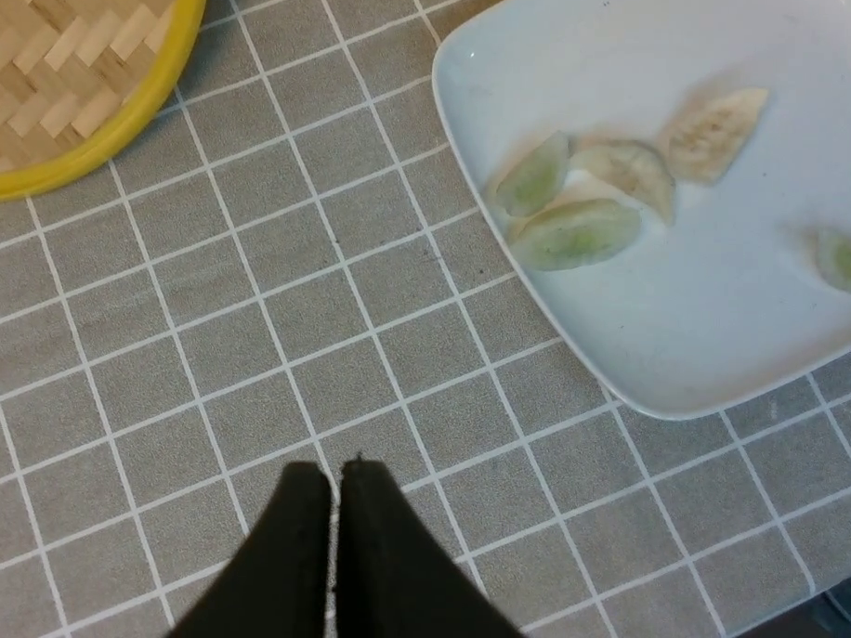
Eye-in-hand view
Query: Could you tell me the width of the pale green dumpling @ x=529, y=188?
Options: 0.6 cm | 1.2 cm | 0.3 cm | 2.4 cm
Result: 2.4 cm
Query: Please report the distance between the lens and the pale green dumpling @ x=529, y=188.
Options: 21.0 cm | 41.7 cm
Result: 41.7 cm
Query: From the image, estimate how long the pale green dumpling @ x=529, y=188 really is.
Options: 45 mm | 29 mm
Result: 45 mm
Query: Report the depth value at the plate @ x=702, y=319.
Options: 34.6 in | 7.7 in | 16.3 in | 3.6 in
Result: 16.3 in
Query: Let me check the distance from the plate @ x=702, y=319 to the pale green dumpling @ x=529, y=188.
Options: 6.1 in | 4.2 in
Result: 4.2 in
